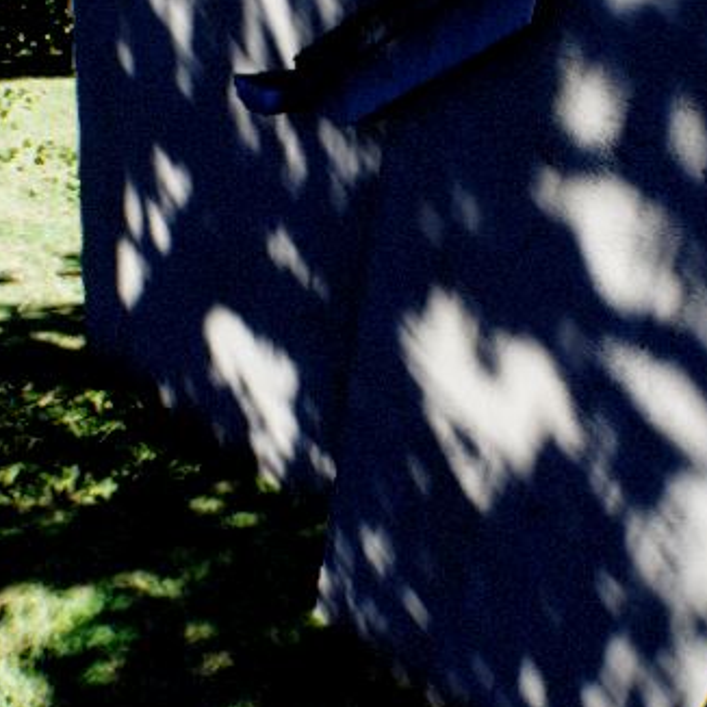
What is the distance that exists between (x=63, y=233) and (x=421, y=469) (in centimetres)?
625

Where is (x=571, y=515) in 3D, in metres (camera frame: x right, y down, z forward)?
(0.96, 0.68, 3.01)

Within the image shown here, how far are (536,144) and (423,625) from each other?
8.75ft

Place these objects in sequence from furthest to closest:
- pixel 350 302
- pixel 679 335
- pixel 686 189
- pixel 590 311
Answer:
pixel 350 302 > pixel 590 311 > pixel 679 335 > pixel 686 189

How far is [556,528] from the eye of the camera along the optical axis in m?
3.09

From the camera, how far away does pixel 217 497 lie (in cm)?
524

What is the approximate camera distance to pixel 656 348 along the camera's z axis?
8.07ft

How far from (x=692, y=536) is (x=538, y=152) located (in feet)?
5.29

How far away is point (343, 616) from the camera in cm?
435

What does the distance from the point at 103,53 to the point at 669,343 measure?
4.22 m

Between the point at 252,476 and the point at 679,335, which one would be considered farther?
the point at 252,476

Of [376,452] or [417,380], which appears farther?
[376,452]

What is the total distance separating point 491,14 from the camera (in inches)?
88.6

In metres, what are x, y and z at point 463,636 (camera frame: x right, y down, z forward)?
(0.60, 1.42, 3.76)

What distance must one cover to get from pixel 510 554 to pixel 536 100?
2.08 meters

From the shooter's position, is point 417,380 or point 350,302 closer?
point 417,380

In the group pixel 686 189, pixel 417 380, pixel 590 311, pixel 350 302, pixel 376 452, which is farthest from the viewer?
pixel 350 302

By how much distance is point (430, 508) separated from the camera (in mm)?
3552

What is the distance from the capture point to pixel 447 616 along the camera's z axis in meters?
3.77

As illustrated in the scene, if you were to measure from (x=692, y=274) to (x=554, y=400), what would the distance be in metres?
0.82

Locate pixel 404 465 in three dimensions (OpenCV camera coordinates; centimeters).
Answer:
(28, 53, 356)

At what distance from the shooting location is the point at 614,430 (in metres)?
2.71

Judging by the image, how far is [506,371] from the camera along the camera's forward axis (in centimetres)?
294
